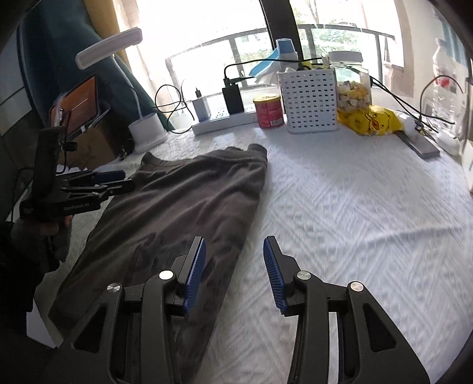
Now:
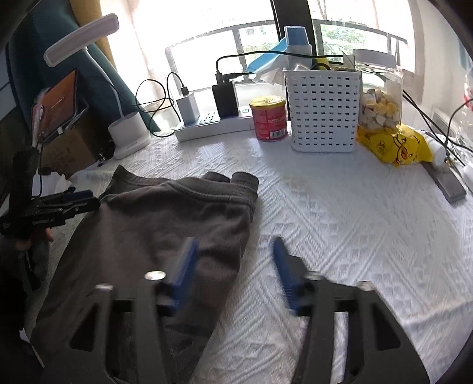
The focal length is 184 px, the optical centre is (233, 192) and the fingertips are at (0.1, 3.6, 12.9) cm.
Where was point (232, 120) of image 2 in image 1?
[239, 115]
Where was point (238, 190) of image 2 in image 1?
[255, 154]
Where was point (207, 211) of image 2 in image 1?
[234, 169]
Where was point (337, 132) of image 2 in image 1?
[321, 115]
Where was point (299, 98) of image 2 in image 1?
[289, 92]
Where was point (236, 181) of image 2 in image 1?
[253, 149]
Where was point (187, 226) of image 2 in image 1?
[219, 182]
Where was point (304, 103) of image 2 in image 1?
[293, 95]
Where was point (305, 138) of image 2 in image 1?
[297, 122]
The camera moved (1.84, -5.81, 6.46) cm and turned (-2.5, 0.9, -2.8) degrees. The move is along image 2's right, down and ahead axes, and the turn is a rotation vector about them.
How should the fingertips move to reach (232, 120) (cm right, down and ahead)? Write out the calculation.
Same point in image 1: (239, 115)
Lens distortion: too large to triangulate
Depth ≈ 31.1 cm
Right of the camera ≈ -0.2 cm
Down from the camera ≈ -12.8 cm
Offset = (right, down, depth) - fingertips = (-0.2, -12.8, 31.1) - (0.1, 3.6, 12.9) = (-0.3, -16.4, 18.2) cm
Would the fingertips close on that exact spot? no
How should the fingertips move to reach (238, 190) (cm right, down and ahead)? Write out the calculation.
Same point in image 1: (255, 154)
Lens distortion: small
Without the rotation = (255, 154) rotated by (2.5, -0.9, 2.8) degrees = (254, 147)
Shift in y = 147 - 190 = -43 px
Pixels from centre = 147 - 192 = -45 px
Depth = (focal length * move down - pixels from centre * move ahead) / shift = (184 * (-5.81) - (-45) * 6.46) / (-43) = (-1069.04 - (-290.7)) / (-43) = -778.34 / (-43) = 18.1 cm
Right of the camera = (x - centre x) * depth / focal length = (238 - 233) * 18.1 / 184 = 0.5 cm
Down from the camera = (y - centre y) * depth / focal length = (190 - 192) * 18.1 / 184 = -0.2 cm
Offset = (right, down, depth) - fingertips = (0.5, -0.2, 18.1) - (0.1, 3.6, 12.9) = (0.4, -3.8, 5.2) cm
Would the fingertips close on that exact spot? no
